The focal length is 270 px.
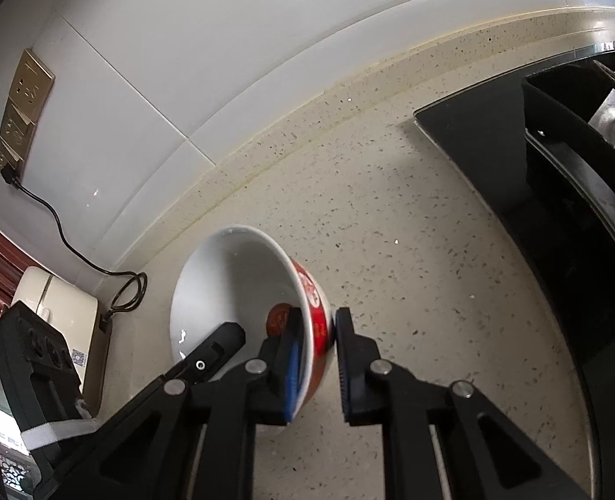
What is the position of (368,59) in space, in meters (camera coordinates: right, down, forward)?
(0.071, -0.231, 0.259)

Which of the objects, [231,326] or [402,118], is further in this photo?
[402,118]

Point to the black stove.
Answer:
(578,237)

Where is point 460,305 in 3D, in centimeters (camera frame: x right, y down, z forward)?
(8.0, 2.9, 12.2)

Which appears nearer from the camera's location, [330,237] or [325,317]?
[325,317]

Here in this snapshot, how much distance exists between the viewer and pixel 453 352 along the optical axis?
4.42 inches

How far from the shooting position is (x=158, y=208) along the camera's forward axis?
37.9 centimetres

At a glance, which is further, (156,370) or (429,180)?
(156,370)

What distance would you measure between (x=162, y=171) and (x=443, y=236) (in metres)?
0.365

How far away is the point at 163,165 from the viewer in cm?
33.1

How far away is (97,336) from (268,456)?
0.415 metres

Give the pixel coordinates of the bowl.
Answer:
(238, 294)

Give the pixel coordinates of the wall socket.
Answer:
(21, 111)

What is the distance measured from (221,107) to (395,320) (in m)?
0.307

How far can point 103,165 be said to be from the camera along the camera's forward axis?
303mm

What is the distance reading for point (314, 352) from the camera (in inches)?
3.78

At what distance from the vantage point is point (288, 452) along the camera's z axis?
0.425ft

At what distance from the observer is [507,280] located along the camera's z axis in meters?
0.111

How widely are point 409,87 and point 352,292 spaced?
239mm

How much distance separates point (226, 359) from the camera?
0.466 feet

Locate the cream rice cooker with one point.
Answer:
[58,306]
